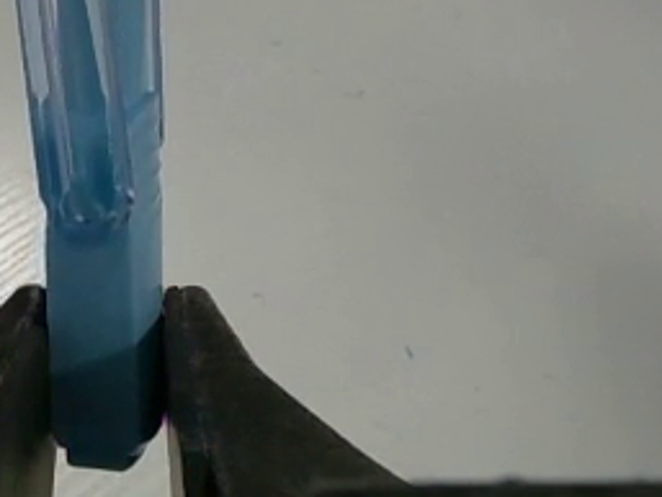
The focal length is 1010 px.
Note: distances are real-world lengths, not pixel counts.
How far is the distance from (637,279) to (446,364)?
0.408 ft

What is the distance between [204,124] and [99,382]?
325 millimetres

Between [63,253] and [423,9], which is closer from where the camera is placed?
[63,253]

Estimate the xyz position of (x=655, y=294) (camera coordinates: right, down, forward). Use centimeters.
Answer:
(14.6, 2.0, 49.6)

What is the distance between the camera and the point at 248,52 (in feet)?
1.473

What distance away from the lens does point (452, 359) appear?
422 mm

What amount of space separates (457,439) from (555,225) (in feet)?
0.422

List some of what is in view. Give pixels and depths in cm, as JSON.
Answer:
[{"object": "light blue highlighter", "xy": [94, 78], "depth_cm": 10.6}]

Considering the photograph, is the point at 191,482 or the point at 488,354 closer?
the point at 191,482

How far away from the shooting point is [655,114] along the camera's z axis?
0.561 meters

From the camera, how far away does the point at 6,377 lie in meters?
0.101

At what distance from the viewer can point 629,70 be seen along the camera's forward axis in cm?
57.0

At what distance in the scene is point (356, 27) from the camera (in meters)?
0.489

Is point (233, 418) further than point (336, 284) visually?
No

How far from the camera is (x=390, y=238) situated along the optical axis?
1.432 ft

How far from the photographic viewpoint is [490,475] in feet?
1.329

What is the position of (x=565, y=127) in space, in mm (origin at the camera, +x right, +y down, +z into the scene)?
(113, -61, 524)

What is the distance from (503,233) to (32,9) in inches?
15.03
